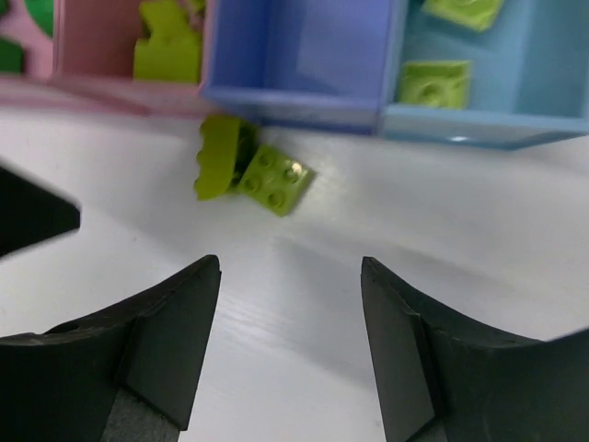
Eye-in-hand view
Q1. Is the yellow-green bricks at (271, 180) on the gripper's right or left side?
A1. left

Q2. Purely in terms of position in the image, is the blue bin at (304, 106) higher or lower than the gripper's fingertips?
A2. higher

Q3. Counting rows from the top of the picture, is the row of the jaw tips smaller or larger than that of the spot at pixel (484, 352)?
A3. smaller

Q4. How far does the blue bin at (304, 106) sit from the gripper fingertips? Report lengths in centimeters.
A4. 6.5 cm

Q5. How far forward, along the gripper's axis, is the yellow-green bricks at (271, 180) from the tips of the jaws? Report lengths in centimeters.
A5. 6.6 cm

